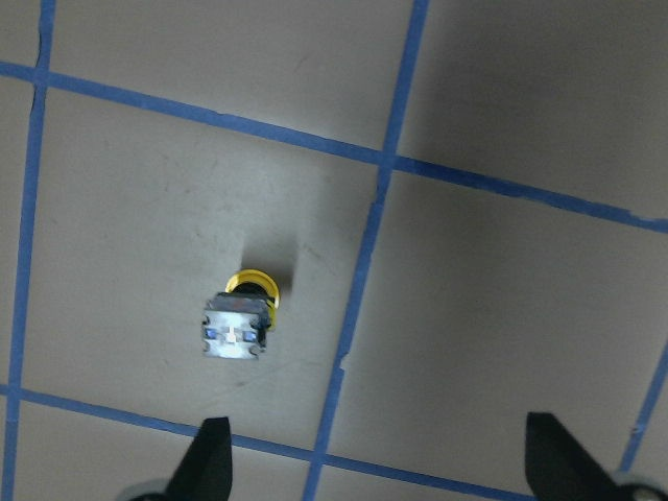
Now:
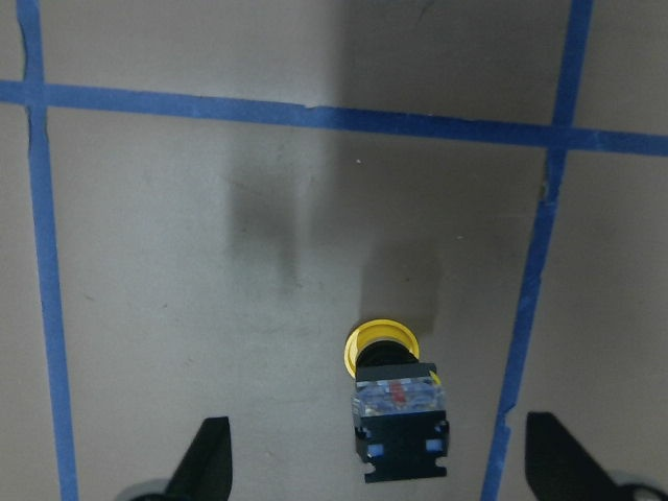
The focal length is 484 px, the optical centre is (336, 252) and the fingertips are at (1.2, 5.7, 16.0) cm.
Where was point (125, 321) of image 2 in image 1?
[76, 242]
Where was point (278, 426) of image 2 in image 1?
[173, 340]
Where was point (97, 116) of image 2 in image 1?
[79, 97]
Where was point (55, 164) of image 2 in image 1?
[46, 125]
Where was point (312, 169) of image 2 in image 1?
[216, 155]
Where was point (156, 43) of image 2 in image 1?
[126, 55]
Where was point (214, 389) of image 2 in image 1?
[131, 304]
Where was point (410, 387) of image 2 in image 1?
[247, 302]
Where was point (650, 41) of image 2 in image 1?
[449, 105]
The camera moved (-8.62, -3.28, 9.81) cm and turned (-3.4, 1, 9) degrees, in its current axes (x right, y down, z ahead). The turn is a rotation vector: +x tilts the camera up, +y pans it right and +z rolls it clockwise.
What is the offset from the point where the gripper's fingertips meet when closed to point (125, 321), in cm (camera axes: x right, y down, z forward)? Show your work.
Same point in image 1: (76, 242)
Lens distortion: small
Without the rotation = (76, 242) rotated by (3.4, -1, -9) degrees = (64, 255)
Disparity in y = 255 − 321 = -66 px
Pixels from centre = 255 − 252 = 3 px
Depth = (focal length × move down − pixels from centre × move ahead) ÷ disparity = (484 × (-3.28) − 3 × 9.81) ÷ (-66) = (-1587.52 − 29.43) ÷ (-66) = -1616.95 ÷ (-66) = 24.5 cm
Right of the camera = (x − centre x) × depth ÷ focal length = (125 − 336) × 24.5 ÷ 484 = -10.7 cm
Down from the camera = (y − centre y) × depth ÷ focal length = (321 − 252) × 24.5 ÷ 484 = 3.5 cm
Offset = (right, down, depth) − fingertips = (-10.7, 3.5, 24.5) − (1.2, 5.7, 16.0) = (-11.9, -2.2, 8.5) cm
Would closing now pinch that exact spot? no
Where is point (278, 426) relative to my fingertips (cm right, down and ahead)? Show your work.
Same point in image 1: (173, 340)
Lens distortion: small
Without the rotation = (173, 340) rotated by (3.4, -1, -9) degrees = (179, 336)
Disparity in x = 179 − 278 = -99 px
Pixels from centre = 179 − 336 = -157 px
Depth = (focal length × move right − pixels from centre × move ahead) ÷ disparity = (484 × (-8.62) − (-157) × 9.81) ÷ (-99) = (-4172.08 − (-1540.17)) ÷ (-99) = -2631.91 ÷ (-99) = 26.6 cm
Right of the camera = (x − centre x) × depth ÷ focal length = (278 − 336) × 26.6 ÷ 484 = -3.2 cm
Down from the camera = (y − centre y) × depth ÷ focal length = (426 − 252) × 26.6 ÷ 484 = 9.6 cm
Offset = (right, down, depth) − fingertips = (-3.2, 9.6, 26.6) − (1.2, 5.7, 16.0) = (-4.4, 3.9, 10.6) cm
Would closing now pinch that exact spot? no
